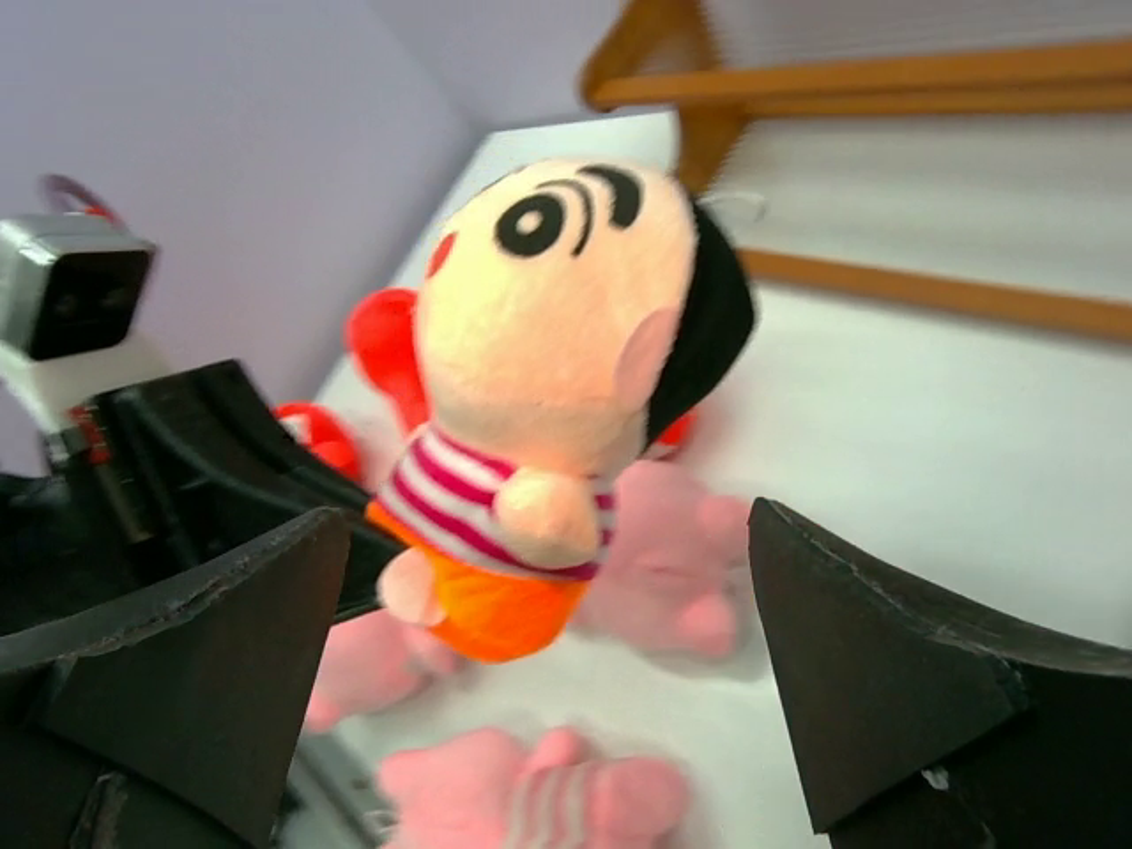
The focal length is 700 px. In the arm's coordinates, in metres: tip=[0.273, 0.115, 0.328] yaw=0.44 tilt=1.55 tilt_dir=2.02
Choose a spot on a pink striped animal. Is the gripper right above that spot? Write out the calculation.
Pink striped animal: at (478, 791)
Going straight down, the gripper lands at: (848, 787)
Offset right in the image ~ -0.194 m
Offset up in the image ~ 0.008 m
Image right, in the arm's axes = (cos(yaw), sin(yaw)) = (cos(0.44), sin(0.44)) = (0.905, 0.426)
Image up, in the arm's axes = (-sin(yaw), cos(yaw)) = (-0.426, 0.905)
Move = offset right * image right + offset up * image up = -0.194 * (0.905, 0.426) + 0.008 * (-0.426, 0.905) = (-0.179, -0.075) m
Target = tip + move = (0.273, 0.115) + (-0.179, -0.075) = (0.094, 0.040) m
Length of the move = sqrt((-0.179)**2 + (-0.075)**2) = 0.194 m
Lined up (within 0.02 m)? 0.194 >= 0.02, so no
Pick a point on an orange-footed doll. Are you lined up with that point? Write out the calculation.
Orange-footed doll: at (588, 308)
Going straight down, the gripper lands at: (848, 787)
Offset right in the image ~ 0.011 m, after correcting for the viewing angle (in raw pixels, the point is left of the landing spot)
Offset up in the image ~ 0.063 m
Image right, in the arm's axes = (cos(yaw), sin(yaw)) = (cos(0.44), sin(0.44)) = (0.905, 0.426)
Image up, in the arm's axes = (-sin(yaw), cos(yaw)) = (-0.426, 0.905)
Move = offset right * image right + offset up * image up = 0.011 * (0.905, 0.426) + 0.063 * (-0.426, 0.905) = (-0.017, 0.062) m
Target = tip + move = (0.273, 0.115) + (-0.017, 0.062) = (0.256, 0.177) m
Length of the move = sqrt((-0.017)**2 + 0.062**2) = 0.064 m
Lined up (within 0.02 m)? 0.064 >= 0.02, so no
